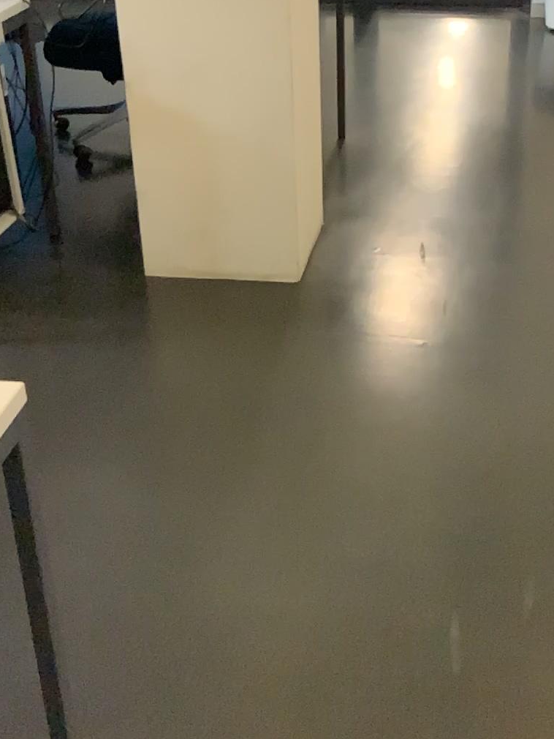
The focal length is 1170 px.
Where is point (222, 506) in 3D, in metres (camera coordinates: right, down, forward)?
(-0.11, 0.28, 2.46)

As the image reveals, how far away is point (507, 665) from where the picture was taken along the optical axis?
2005mm

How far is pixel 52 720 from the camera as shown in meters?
1.73

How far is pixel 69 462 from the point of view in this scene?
8.62ft

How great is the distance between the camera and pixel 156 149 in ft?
10.7

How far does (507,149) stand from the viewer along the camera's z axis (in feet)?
14.5

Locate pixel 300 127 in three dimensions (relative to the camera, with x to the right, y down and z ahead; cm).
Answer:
(6, -69, 332)

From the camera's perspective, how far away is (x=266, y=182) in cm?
332

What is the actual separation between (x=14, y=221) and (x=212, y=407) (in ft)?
3.63

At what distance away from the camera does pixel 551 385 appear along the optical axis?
2.83 m

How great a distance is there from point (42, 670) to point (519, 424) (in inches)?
55.0

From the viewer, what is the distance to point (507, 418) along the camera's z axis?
2.71 meters

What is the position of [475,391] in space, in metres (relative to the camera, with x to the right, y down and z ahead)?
(0.48, 0.05, 2.82)

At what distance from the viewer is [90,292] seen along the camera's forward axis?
11.2 ft
